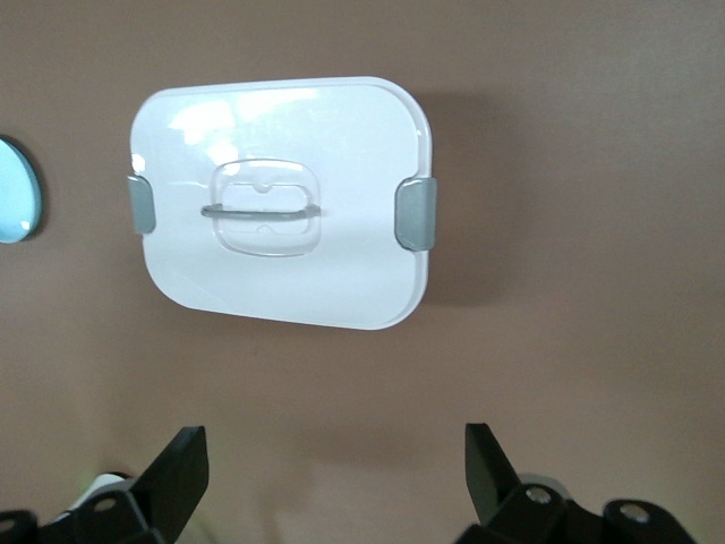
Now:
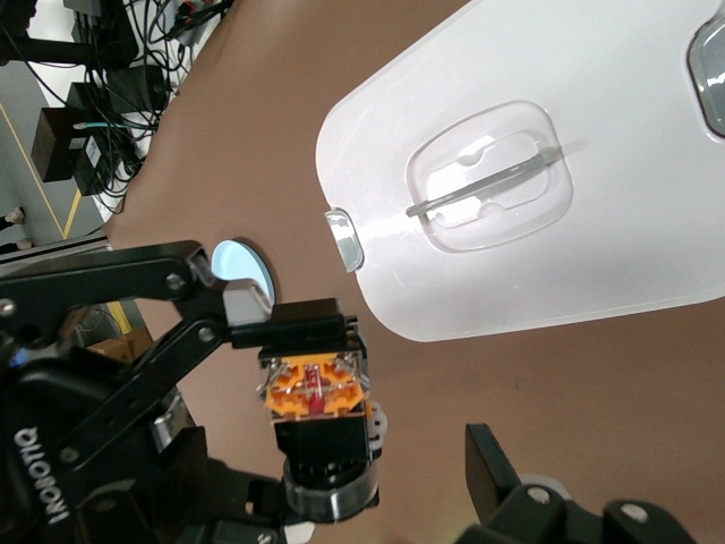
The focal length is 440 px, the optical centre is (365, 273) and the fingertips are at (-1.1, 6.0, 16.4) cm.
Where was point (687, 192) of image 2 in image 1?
[377, 265]
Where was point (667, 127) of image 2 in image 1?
[377, 225]
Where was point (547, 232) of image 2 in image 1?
[297, 259]
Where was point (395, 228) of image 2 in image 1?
[189, 214]
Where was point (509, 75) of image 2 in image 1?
[303, 145]
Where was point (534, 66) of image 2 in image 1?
[319, 148]
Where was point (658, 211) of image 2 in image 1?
[361, 271]
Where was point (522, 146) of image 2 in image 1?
[297, 196]
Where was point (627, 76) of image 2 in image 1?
[366, 184]
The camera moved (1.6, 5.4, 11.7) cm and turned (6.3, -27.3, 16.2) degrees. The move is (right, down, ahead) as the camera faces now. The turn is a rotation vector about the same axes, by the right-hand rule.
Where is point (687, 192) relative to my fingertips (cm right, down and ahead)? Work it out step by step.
In image 1: (377, 265)
Lens distortion: small
With the camera's turn undone = (377, 265) rotated by (-6.3, 27.3, -16.2) degrees = (609, 280)
Disparity in y = 280 - 192 = 88 px
Pixels from centre = 280 - 273 = 7 px
Depth = (focal length × move down - pixels from centre × move ahead) / disparity = (440 × 5.4 - 7 × 11.7) / 88 = (2376 - 81.9) / 88 = 2294.1 / 88 = 26.1 cm
Right of the camera ≈ 19.4 cm
Down from the camera ≈ -4.9 cm
Offset = (right, down, depth) - fingertips = (19.4, -4.9, 26.1) - (-1.1, 6.0, 16.4) = (20.5, -10.9, 9.7) cm
Would closing now pinch that exact spot? no
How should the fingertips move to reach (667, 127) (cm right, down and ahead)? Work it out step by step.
In image 1: (377, 225)
Lens distortion: small
With the camera's turn undone = (377, 225) rotated by (-6.3, 27.3, -16.2) degrees = (594, 237)
Disparity in y = 237 - 127 = 110 px
Pixels from centre = 237 - 273 = -36 px
Depth = (focal length × move down - pixels from centre × move ahead) / disparity = (440 × 5.4 - (-36) × 11.7) / 110 = (2376 - (-421.2)) / 110 = 2797.2 / 110 = 25.4 cm
Right of the camera ≈ 17.7 cm
Down from the camera ≈ -8.6 cm
Offset = (right, down, depth) - fingertips = (17.7, -8.6, 25.4) - (-1.1, 6.0, 16.4) = (18.8, -14.6, 9.0) cm
Would closing now pinch that exact spot? no
